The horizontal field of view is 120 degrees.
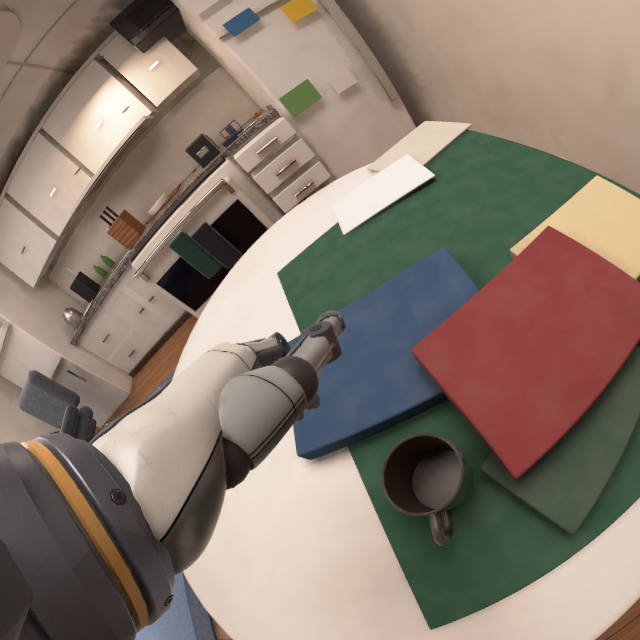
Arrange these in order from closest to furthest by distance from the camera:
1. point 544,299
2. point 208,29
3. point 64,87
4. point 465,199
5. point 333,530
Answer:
point 544,299 → point 333,530 → point 465,199 → point 208,29 → point 64,87

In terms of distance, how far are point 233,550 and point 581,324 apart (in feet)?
2.039

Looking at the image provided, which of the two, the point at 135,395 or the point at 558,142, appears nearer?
the point at 558,142

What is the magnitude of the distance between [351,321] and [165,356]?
2.942 meters

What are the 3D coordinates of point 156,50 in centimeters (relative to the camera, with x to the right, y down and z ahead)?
(-136.2, -224.6, 156.4)

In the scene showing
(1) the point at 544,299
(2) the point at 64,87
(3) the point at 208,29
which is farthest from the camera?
(2) the point at 64,87

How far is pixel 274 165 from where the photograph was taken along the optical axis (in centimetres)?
197.7

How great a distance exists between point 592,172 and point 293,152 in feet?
6.459

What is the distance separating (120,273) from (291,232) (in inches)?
92.23

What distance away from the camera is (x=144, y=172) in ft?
8.278

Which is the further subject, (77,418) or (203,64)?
(203,64)

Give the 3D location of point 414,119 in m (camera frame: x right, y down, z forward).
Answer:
(0.927, -1.967, 2.445)

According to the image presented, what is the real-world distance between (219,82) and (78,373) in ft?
10.895

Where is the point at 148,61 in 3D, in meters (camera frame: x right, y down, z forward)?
(-1.434, -2.162, 1.603)

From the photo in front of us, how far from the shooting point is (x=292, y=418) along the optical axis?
4.29 inches

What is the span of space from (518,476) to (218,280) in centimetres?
245.7

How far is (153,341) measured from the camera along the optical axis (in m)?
3.037

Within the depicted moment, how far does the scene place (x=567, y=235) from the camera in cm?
33.9

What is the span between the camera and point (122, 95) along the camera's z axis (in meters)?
1.706

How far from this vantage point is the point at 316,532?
14.46 inches

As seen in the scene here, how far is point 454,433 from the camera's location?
13.32 inches

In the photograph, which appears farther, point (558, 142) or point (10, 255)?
point (10, 255)

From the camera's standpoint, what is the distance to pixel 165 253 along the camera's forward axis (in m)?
2.117
